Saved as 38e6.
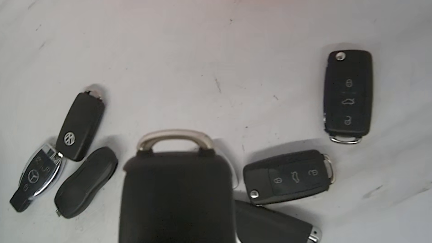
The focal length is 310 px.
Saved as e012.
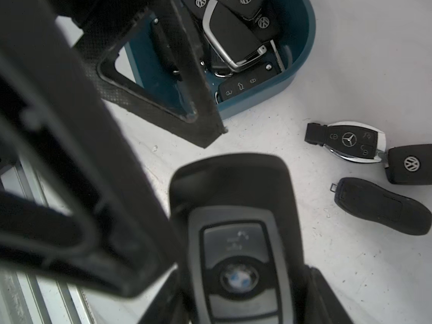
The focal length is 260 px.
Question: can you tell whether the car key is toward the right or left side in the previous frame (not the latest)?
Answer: right

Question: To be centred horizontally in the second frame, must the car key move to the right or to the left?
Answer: left

